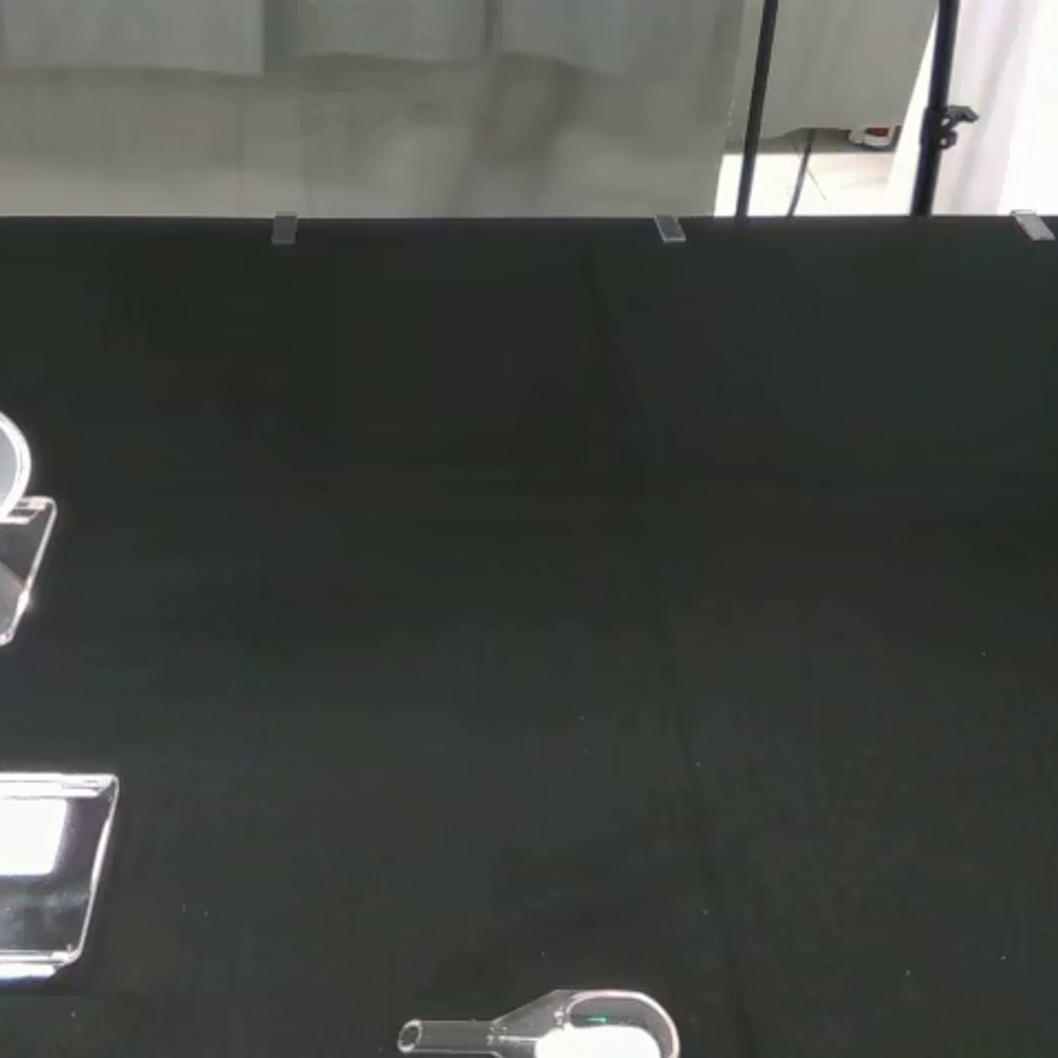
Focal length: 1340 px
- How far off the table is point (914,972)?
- 0.0 inches
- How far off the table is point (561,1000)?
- 0.8 inches
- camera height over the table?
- 19.5 inches
